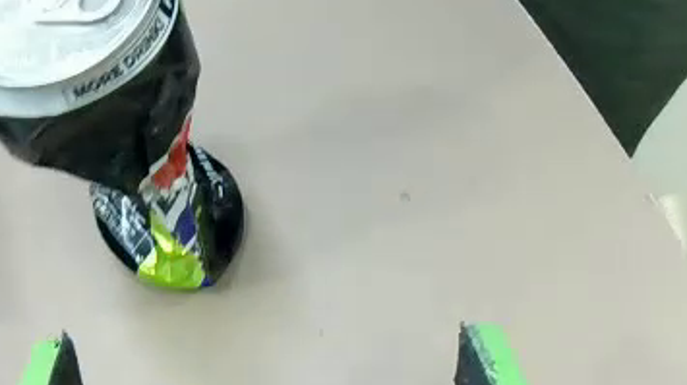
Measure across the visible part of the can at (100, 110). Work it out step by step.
Real size: about 5.0 cm
Edges: (0, 141), (197, 81)
Size in the image = sqrt((197 - 0)^2 + (141 - 81)^2) = 206 px
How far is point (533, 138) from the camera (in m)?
0.271
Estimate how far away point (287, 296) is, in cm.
24.4
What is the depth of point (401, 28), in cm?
30.7
